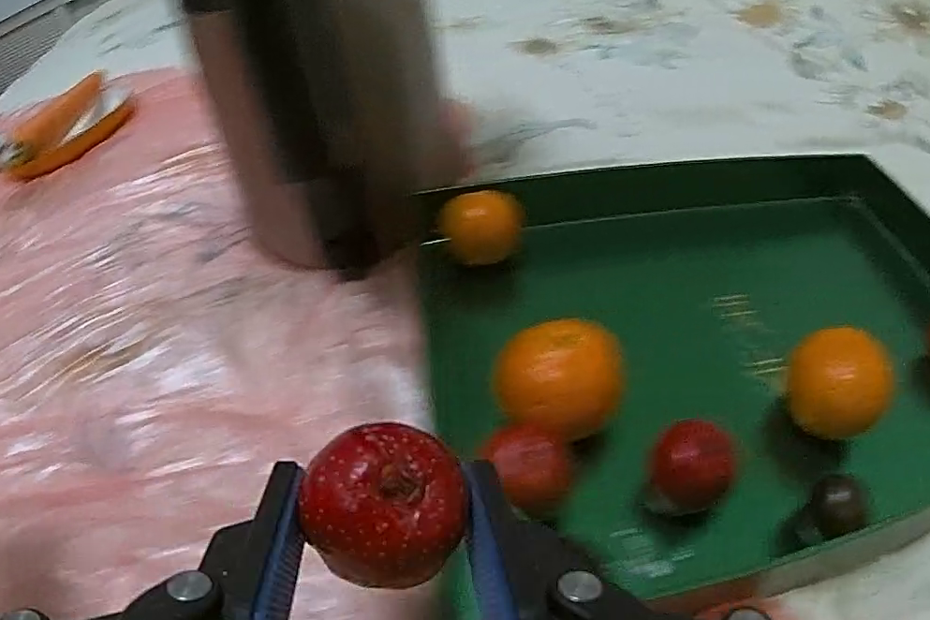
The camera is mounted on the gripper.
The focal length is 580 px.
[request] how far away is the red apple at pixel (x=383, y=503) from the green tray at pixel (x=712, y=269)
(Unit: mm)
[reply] About 234 mm apart.
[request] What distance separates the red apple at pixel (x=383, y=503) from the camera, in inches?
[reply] The depth is 3.8 in.
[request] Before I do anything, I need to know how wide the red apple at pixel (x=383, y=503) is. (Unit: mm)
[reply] 31 mm
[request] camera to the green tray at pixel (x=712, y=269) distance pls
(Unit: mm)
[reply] Estimated at 253 mm.
